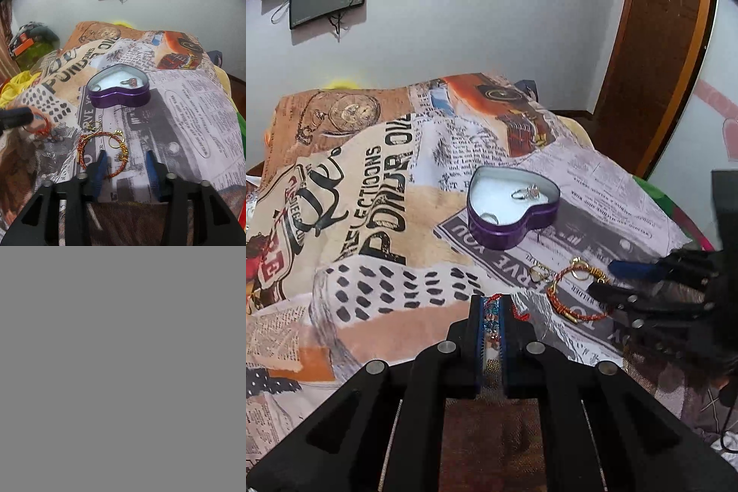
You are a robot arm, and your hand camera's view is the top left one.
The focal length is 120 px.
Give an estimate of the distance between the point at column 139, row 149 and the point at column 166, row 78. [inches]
6.5 in
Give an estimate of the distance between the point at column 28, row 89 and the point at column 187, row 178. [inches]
11.9 in
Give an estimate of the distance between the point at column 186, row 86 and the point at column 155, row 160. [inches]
6.8 in
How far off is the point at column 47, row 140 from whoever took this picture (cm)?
13.4 cm
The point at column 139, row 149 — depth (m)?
0.132 m
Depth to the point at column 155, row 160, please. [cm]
9.6 cm
